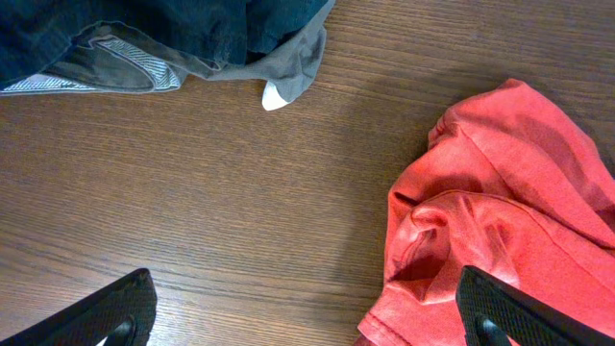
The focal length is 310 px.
Question: i need the depth for the spot at (93, 41)
Answer in metres. A rough figure will do.
Answer: 0.20 meters

Question: How much distance lies between the spot at (410, 258) and the spot at (93, 41), point to point in metres? A rough figure will do.
Answer: 0.25 meters

Question: Now determine: the spot at (140, 23) or the spot at (384, 66), which is farther from the camera?
Answer: The spot at (384, 66)

Question: How much distance lies between the spot at (389, 256) and the spot at (138, 109), point to point in metres? A rough figure will do.
Answer: 0.21 meters

